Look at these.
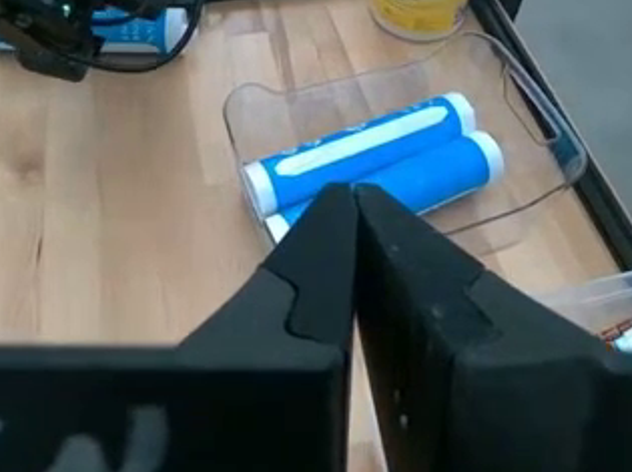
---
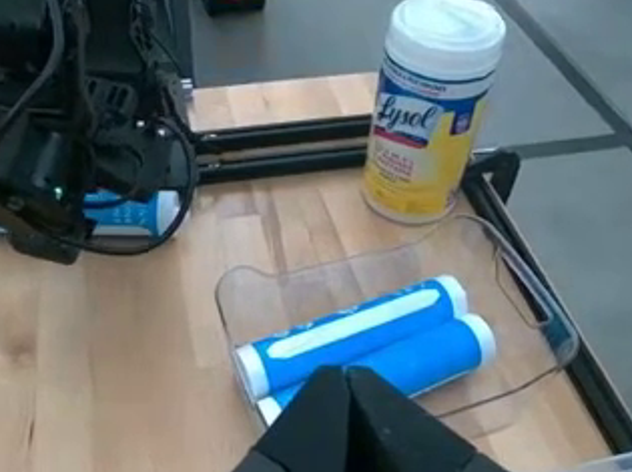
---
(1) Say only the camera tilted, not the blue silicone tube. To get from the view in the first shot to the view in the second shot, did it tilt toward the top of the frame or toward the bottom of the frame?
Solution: toward the top of the frame
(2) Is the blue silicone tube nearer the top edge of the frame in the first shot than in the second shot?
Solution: yes
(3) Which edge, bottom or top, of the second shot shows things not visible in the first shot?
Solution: top
